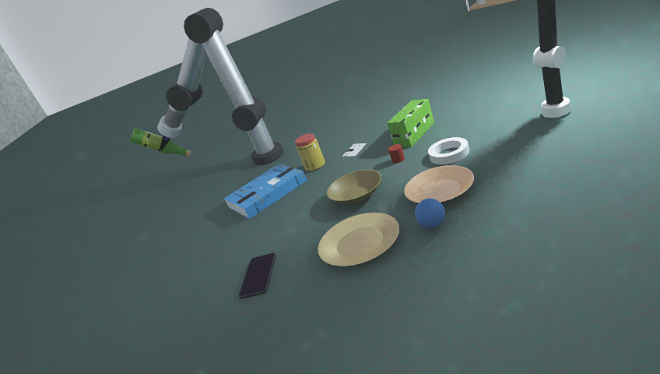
[request] Let me check the distance from the spot at 544,154 to the bottle located at 156,142. Reply in plain English.
[reply] Straight-line distance, the spot at 544,154 to the bottle located at 156,142: 140 cm.
[request] Estimate the camera's range to the cylinder located at 396,153. Use a full sentence.
[reply] The camera is separated from the cylinder located at 396,153 by 139 cm.
[request] The spot at 316,361 closer than 180 cm to the lens? Yes or no?
[reply] Yes.
[request] Camera-to-plate located at 439,183 range? Use a full sentence.
[reply] The camera is separated from the plate located at 439,183 by 122 cm.
[request] Distance between the spot at 277,149 and the plate located at 439,183 please
Use a full sentence.
[reply] The distance of the spot at 277,149 from the plate located at 439,183 is about 74 cm.
[request] What's the depth to the spot at 277,149? Use a full sentence.
[reply] Along the camera's viewing axis, the spot at 277,149 is 176 cm out.
[request] As seen in the photo, which lies farther from the camera: the ball located at 430,213 or the bottle located at 156,142? Use a full sentence.
[reply] Between the ball located at 430,213 and the bottle located at 156,142, the greater distance from the camera belongs to the bottle.
[request] How far from the camera would you say the spot at 142,148 is? Tell me briefly.
[reply] The spot at 142,148 sits 261 cm from the camera.
